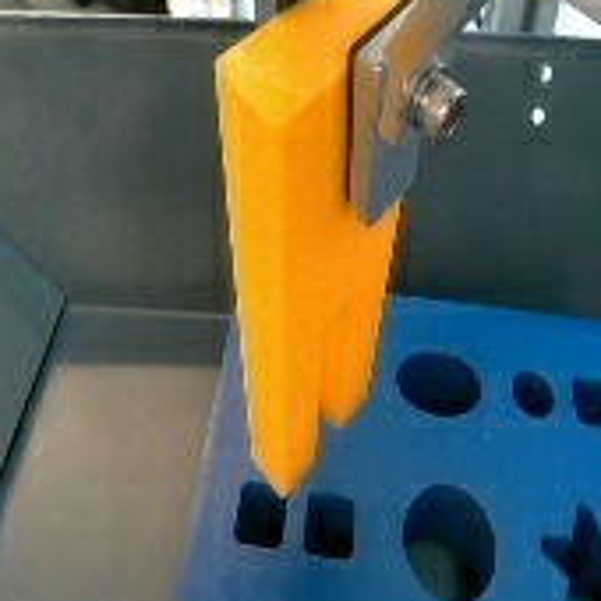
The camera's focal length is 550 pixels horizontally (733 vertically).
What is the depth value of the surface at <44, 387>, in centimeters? 36.2
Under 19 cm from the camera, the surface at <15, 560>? nope
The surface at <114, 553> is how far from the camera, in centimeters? 31.0
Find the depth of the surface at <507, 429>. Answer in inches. 11.3
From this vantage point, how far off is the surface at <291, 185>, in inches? 5.1
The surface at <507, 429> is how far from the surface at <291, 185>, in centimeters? 20.5
